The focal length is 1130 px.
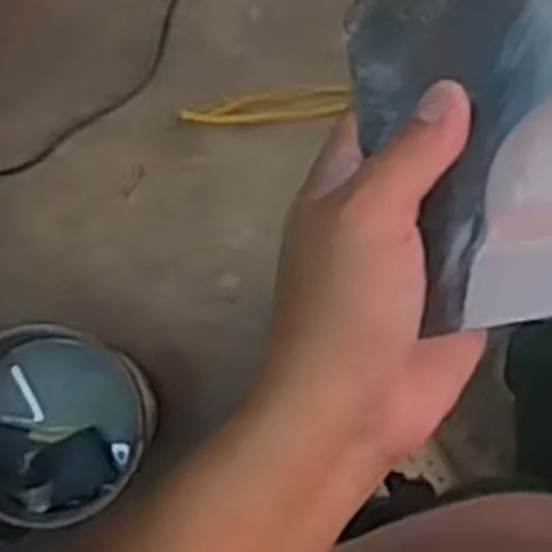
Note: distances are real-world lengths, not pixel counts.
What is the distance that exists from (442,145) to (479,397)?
117.9cm

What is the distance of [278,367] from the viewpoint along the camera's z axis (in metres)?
0.376

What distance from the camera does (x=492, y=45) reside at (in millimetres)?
392

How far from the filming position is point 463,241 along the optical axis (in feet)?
1.251

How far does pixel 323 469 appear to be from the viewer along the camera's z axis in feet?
1.260

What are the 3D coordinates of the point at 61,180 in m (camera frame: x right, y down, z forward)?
(-0.301, -0.134, 1.574)

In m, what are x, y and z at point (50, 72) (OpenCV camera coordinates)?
(-0.319, -0.289, 1.588)

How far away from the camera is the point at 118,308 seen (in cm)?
160.3

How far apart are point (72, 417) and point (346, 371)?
1.019m

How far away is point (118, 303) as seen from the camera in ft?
5.258

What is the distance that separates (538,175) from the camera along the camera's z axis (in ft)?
1.196

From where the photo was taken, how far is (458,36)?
40.1 centimetres

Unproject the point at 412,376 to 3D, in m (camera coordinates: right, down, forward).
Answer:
(0.045, 0.034, 0.380)

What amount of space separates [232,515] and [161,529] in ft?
0.082

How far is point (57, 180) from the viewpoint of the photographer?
1.572 meters
